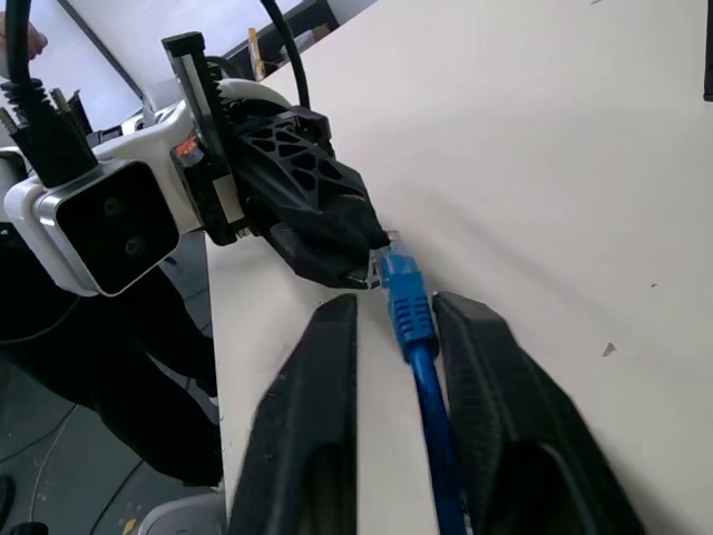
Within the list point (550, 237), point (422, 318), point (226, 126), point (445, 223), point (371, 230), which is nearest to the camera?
point (422, 318)

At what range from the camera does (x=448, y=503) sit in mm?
71

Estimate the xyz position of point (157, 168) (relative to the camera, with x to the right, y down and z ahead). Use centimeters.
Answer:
(-7.5, -3.8, 17.0)

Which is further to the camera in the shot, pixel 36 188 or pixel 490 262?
pixel 490 262

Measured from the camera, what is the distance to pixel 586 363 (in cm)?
15.7

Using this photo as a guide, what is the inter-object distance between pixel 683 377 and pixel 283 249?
0.140 meters

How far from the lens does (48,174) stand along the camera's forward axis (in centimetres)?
14.0

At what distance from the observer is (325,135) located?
18.1cm

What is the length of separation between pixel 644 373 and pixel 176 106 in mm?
204

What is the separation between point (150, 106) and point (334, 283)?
0.139 metres

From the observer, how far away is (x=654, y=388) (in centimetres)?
14.2

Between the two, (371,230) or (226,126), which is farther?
(226,126)

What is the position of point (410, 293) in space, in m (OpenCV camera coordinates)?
(0.014, 0.006, 0.101)

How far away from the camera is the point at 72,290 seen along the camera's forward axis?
154 mm

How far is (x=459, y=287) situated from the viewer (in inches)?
8.14

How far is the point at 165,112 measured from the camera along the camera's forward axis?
0.622 feet

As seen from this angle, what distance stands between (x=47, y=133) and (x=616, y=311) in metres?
0.205

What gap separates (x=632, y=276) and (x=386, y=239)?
111 millimetres

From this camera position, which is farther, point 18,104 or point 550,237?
point 550,237

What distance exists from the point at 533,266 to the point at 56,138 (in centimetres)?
18.7

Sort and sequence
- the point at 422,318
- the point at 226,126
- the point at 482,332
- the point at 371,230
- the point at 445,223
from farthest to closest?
the point at 445,223 > the point at 226,126 > the point at 371,230 > the point at 422,318 > the point at 482,332

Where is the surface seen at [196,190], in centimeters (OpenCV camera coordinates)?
(-5.8, -2.9, 16.5)

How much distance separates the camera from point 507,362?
0.067 m
